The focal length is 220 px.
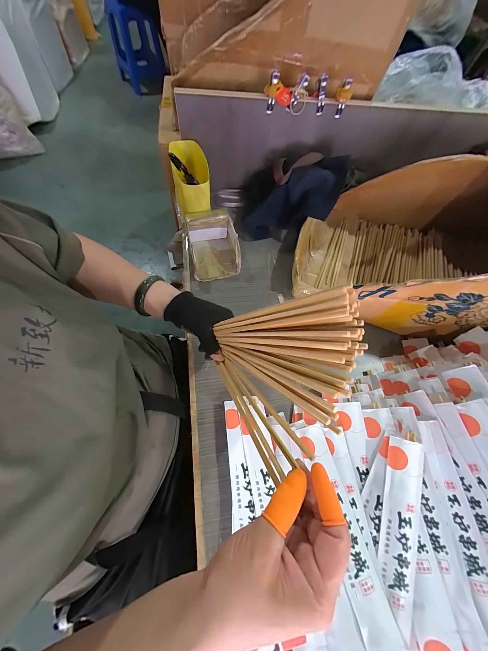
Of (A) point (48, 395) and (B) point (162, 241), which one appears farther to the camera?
(B) point (162, 241)

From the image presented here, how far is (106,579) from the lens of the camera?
292 millimetres

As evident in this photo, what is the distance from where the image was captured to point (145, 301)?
0.345 metres

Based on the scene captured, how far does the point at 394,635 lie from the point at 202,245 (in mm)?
679

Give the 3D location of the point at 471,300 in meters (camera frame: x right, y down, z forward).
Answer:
(0.382, -0.042, 0.364)

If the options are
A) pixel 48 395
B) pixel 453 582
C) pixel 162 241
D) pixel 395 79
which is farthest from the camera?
pixel 162 241

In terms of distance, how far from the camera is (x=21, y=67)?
3.815 feet

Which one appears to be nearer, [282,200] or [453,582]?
[453,582]

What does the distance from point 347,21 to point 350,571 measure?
99.1 cm

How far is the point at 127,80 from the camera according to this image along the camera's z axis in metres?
1.605

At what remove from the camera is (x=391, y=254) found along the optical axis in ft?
1.762

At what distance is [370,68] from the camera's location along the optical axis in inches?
19.11

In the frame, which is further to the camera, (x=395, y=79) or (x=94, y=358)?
(x=395, y=79)

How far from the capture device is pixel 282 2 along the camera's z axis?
0.405 m

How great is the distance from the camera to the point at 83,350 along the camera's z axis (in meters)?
0.223

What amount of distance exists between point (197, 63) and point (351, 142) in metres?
0.391

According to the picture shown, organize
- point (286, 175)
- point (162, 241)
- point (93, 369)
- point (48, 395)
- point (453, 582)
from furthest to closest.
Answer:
point (162, 241) > point (286, 175) > point (453, 582) > point (93, 369) > point (48, 395)

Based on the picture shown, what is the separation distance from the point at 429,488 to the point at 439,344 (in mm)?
272

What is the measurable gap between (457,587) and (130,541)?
1.393 ft

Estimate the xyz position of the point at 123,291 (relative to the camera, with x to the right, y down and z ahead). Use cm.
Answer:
(-19.1, -5.3, 34.4)

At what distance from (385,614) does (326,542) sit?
254 mm

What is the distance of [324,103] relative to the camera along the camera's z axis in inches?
18.28

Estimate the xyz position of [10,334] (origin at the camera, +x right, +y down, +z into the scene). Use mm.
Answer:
(-193, 7, 179)
